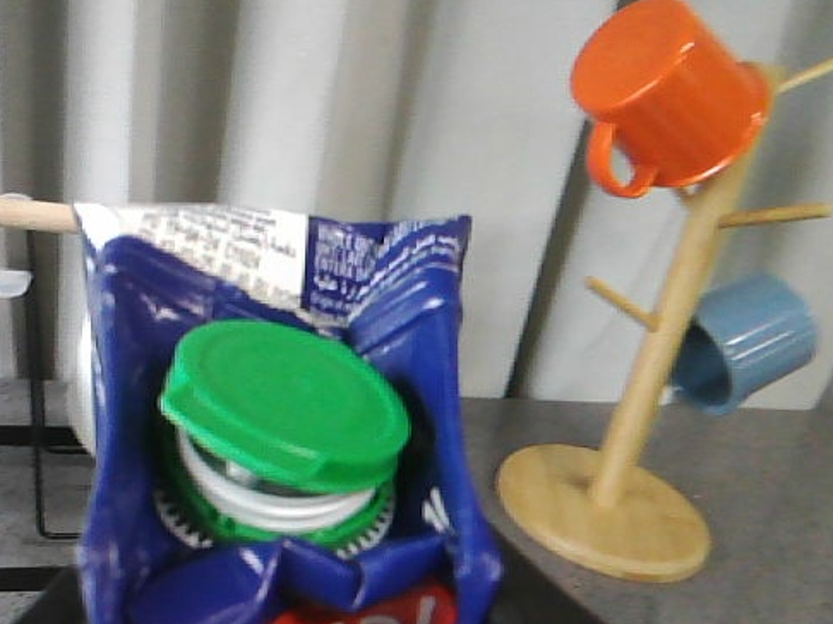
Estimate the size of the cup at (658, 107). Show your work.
True size: about 9.0 cm
Opposite edges: (590, 39), (721, 170)
Size in pixels = sqrt((721 - 590)^2 + (170 - 39)^2) = 185 px
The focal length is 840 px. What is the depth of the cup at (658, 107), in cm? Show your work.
Distance from the camera = focal length * true size / size in pixels = 840 * 9.0 / 185 = 40.9 cm
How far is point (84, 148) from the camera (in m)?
0.524
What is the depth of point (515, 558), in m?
0.095
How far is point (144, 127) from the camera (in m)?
0.519
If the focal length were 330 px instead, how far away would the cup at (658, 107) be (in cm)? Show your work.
Distance from the camera = focal length * true size / size in pixels = 330 * 9.0 / 185 = 16.1 cm
